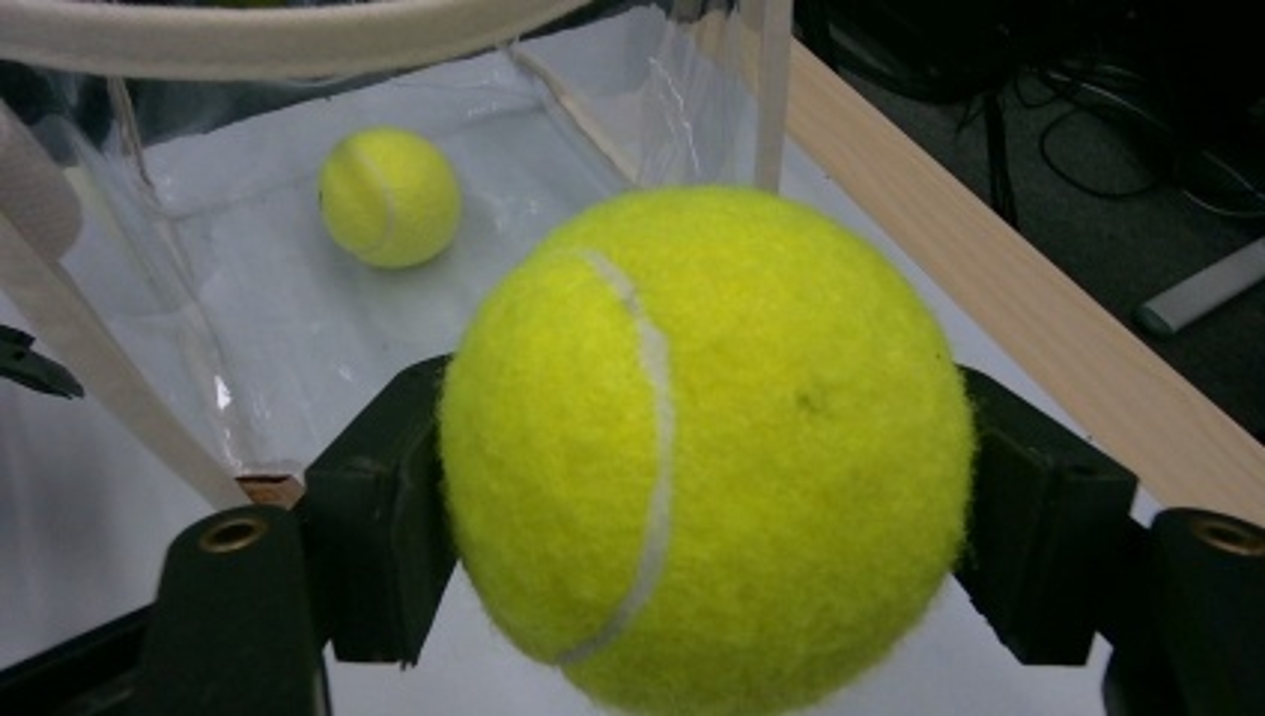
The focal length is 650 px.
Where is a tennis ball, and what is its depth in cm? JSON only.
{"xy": [389, 180], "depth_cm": 29.2}
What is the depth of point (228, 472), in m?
0.21
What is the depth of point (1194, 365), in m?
1.15
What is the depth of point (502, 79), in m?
0.40
